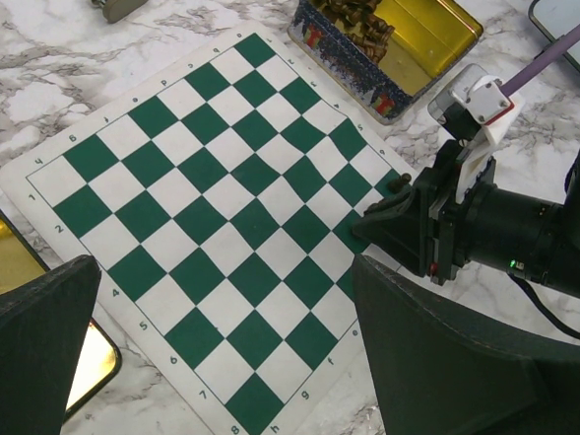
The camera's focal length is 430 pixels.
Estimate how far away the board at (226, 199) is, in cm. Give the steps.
Physical span ~ 33.2 cm
Opposite edges: (131, 91), (358, 351)
Span in the image = sqrt((358 - 131)**2 + (351 - 91)**2) = 345 px
Depth = focal length * physical span / span in the image = 430 * 33.2 / 345 = 41.4 cm
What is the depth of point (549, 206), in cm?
28.1
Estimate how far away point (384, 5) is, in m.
0.558
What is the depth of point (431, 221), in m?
0.308
